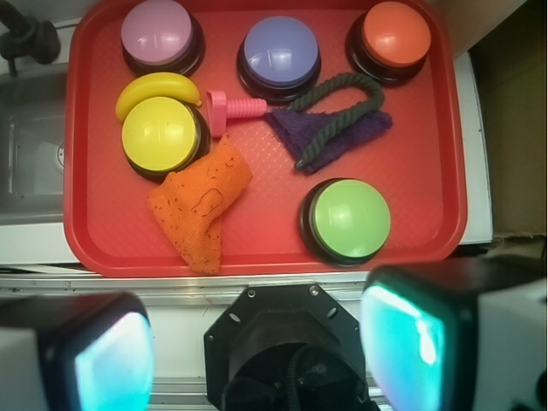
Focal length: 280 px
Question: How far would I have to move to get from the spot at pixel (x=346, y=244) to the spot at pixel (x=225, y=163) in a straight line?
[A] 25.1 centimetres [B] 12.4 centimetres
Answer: B

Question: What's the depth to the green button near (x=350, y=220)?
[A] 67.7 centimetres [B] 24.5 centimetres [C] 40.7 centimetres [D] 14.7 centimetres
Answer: B

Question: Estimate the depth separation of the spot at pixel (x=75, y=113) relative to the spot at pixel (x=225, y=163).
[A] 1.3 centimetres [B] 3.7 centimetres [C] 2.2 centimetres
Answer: B

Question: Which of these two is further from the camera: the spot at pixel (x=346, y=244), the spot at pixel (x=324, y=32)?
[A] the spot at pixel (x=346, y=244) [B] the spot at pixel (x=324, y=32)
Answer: B

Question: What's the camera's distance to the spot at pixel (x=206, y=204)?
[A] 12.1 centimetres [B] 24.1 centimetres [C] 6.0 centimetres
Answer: B

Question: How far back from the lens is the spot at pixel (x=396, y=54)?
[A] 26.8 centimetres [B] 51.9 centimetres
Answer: A

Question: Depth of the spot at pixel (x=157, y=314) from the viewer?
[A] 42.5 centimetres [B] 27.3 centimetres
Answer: B

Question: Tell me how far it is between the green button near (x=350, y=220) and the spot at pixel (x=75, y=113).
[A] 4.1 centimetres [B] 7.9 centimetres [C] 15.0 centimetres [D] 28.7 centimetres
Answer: D

